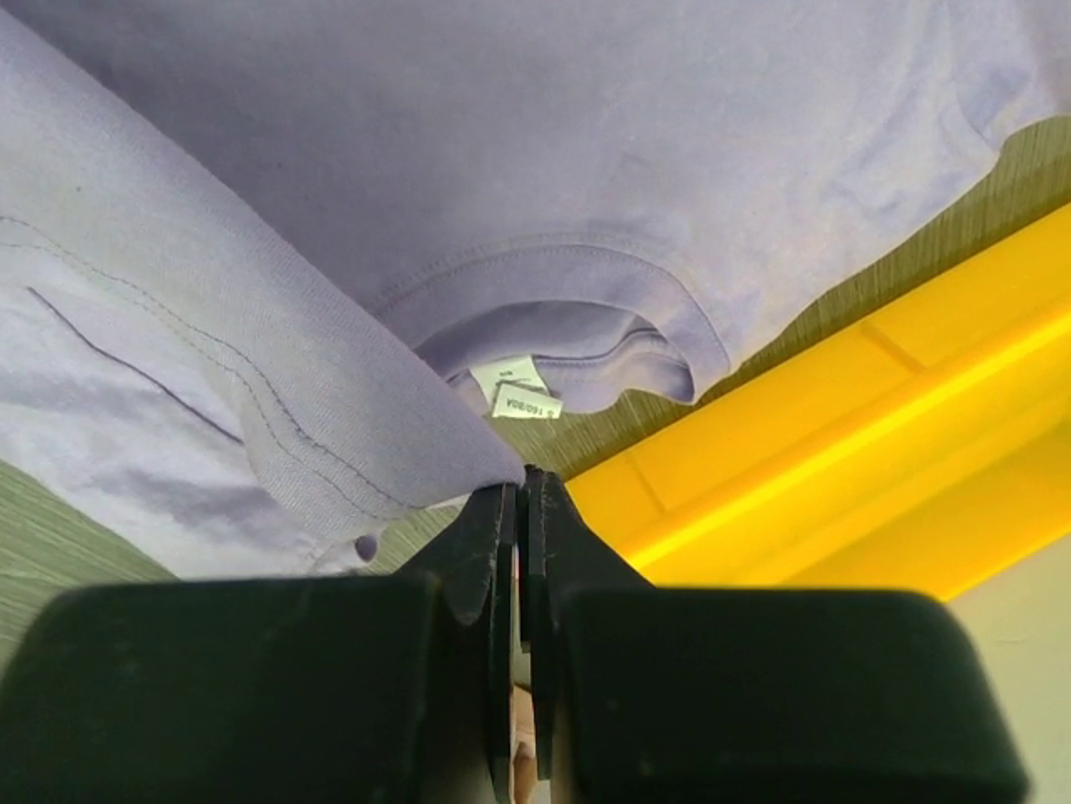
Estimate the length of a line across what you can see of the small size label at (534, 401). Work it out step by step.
Physical size ≈ 2.4 cm
Endpoints: (496, 401), (559, 401)
Size in pixels = 559 − 496 = 63 px
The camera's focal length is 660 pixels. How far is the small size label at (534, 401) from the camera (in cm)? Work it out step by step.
Distance = focal length × physical size / size in pixels = 660 × 2.4 / 63 = 25.1 cm
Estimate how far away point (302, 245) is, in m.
0.197
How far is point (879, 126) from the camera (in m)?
0.243
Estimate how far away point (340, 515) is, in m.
0.153
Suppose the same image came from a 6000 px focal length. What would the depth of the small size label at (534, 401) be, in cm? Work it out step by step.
Distance = focal length × physical size / size in pixels = 6000 × 2.4 / 63 = 228.6 cm
